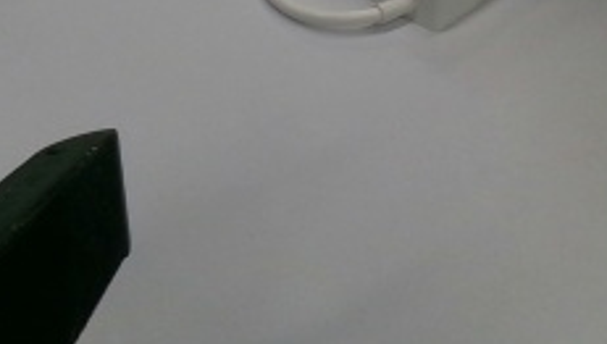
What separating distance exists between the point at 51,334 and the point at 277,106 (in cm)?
17.8

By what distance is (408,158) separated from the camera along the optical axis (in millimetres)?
227

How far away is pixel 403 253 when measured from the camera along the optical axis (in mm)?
197

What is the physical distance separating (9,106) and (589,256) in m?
0.234

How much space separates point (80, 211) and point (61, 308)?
0.043 ft

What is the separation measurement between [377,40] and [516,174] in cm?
10.0

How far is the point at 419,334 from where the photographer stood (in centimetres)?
17.8

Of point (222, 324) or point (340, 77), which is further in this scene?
point (340, 77)

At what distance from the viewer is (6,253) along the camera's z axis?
6.6 cm

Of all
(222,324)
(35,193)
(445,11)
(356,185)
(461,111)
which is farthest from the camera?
(445,11)

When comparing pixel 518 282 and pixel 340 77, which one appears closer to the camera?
pixel 518 282

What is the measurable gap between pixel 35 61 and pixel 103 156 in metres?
0.202

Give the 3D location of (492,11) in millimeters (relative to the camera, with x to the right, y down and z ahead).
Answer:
(103, -87, 302)

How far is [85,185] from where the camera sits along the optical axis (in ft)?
0.272

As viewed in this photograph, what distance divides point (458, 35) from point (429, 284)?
0.149 metres

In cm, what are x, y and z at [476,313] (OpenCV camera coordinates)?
(5.5, 4.4, 18.3)

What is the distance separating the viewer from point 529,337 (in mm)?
178

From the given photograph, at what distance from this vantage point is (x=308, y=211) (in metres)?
0.208

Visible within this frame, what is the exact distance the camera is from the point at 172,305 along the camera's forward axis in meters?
0.183

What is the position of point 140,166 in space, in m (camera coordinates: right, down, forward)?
(-0.062, -0.002, 0.220)

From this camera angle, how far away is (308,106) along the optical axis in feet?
0.809

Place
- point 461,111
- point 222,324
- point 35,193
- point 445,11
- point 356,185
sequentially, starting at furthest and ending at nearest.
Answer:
point 445,11 → point 461,111 → point 356,185 → point 222,324 → point 35,193

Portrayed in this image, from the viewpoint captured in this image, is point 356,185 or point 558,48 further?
point 558,48
